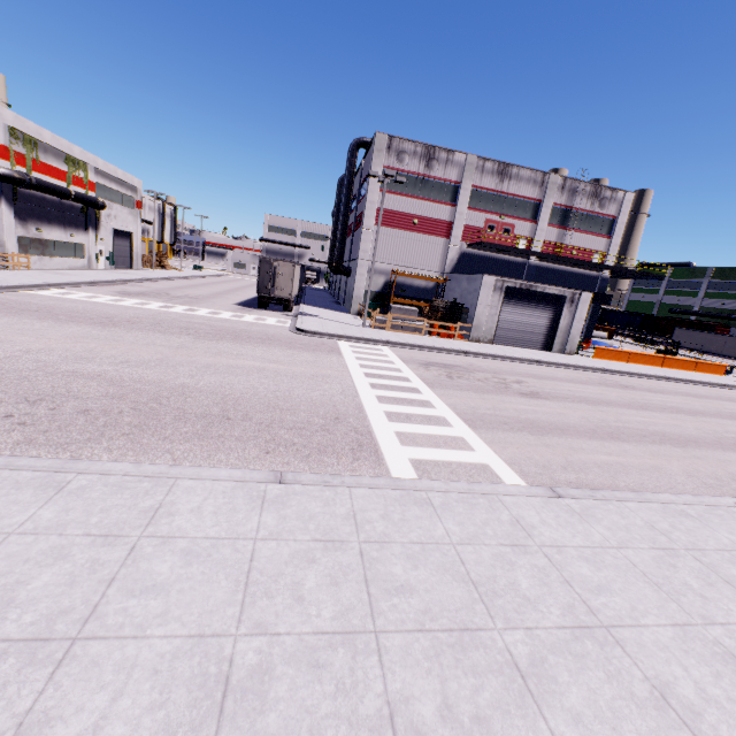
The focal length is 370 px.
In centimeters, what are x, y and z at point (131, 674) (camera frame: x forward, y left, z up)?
(291, 187, -243)

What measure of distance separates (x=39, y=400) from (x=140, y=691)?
7.50 m

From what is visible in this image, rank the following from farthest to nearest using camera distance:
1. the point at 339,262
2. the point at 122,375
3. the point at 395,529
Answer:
the point at 339,262 → the point at 122,375 → the point at 395,529

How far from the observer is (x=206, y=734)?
103 inches

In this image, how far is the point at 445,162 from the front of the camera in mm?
31500

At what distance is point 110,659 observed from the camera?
299cm

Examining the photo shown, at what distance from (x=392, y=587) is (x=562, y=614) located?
1939 mm

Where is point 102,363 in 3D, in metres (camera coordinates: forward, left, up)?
(10.75, 7.74, 0.12)

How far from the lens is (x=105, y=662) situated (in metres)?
2.96

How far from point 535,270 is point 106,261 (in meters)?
45.6

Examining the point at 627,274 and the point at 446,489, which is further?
the point at 627,274

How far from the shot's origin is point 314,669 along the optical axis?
3.16 m

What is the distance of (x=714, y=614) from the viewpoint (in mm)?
4500

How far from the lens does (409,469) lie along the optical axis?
7.42m

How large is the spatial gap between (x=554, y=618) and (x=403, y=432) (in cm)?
539

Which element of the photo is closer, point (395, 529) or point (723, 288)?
point (395, 529)

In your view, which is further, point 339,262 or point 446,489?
point 339,262

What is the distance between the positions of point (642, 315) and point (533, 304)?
206ft

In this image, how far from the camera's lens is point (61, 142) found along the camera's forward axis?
3156 cm

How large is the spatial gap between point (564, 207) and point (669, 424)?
89.0ft

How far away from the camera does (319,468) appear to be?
6.92m

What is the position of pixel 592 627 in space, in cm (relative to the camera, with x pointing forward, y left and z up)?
(404, -247, -285)

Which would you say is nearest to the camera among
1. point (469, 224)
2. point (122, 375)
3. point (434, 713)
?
point (434, 713)
